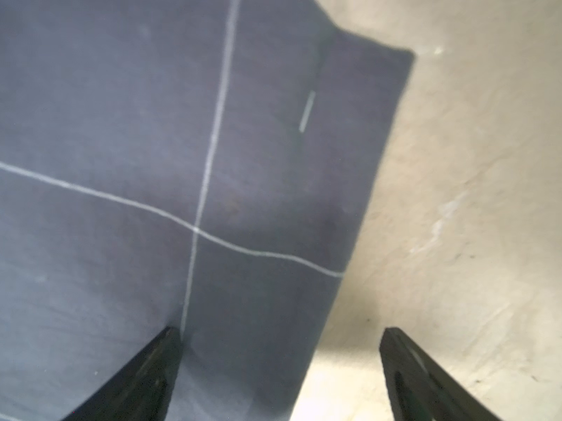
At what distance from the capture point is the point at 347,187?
0.088 m

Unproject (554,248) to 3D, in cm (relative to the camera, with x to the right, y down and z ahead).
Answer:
(11.3, 1.5, 9.7)

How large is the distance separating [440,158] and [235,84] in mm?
77

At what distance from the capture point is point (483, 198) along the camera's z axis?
9.1 cm

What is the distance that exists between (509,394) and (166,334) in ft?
0.528

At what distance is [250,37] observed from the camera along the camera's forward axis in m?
0.074

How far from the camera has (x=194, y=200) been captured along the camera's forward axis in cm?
8.7

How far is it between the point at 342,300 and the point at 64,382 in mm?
125

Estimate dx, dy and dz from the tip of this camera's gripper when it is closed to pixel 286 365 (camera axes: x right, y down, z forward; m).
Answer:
(0.001, 0.014, 0.010)

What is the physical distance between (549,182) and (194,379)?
0.162 metres

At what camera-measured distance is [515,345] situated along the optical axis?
4.26 inches

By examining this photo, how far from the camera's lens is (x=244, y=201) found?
3.45 inches

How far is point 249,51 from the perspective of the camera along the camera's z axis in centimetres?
7.5

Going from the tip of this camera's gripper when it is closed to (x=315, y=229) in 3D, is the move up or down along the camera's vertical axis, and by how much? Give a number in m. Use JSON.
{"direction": "up", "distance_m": 0.043}

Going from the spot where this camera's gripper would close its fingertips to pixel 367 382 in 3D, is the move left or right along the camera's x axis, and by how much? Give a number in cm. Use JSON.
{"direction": "right", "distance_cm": 3.9}

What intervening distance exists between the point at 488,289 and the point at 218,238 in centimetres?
11.5

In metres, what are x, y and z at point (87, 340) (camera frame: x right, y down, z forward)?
(-0.081, 0.051, 0.100)

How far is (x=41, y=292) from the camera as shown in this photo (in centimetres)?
9.3

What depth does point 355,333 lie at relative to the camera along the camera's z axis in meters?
0.103

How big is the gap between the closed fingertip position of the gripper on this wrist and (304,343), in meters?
0.013

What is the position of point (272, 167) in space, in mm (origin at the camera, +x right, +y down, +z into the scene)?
(-3, -15, 85)

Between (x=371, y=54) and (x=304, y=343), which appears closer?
(x=371, y=54)

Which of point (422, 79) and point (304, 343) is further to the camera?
point (304, 343)

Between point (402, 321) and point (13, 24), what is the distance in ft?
0.549

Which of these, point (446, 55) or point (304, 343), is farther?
point (304, 343)
